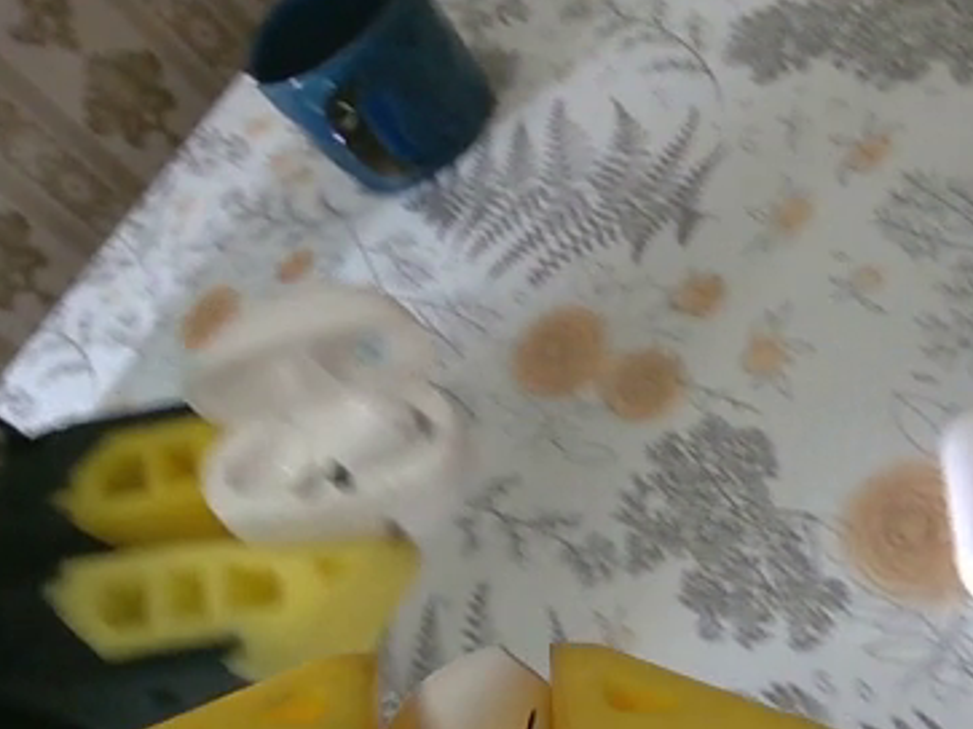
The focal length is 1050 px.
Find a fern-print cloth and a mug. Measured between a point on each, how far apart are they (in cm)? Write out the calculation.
Fern-print cloth: at (784, 210), depth: about 37.9 cm
Mug: at (363, 62), depth: about 44.1 cm
Offset in the image plane: about 17.2 cm
Depth offset = 44.1 - 37.9 = 6.2 cm
Distance = sqrt(offset in the image plane^2 + depth offset^2) = sqrt(17.2^2 + 6.2^2) = 18.3 cm
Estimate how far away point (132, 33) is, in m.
0.710
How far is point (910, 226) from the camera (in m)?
0.347
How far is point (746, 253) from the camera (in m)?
0.377
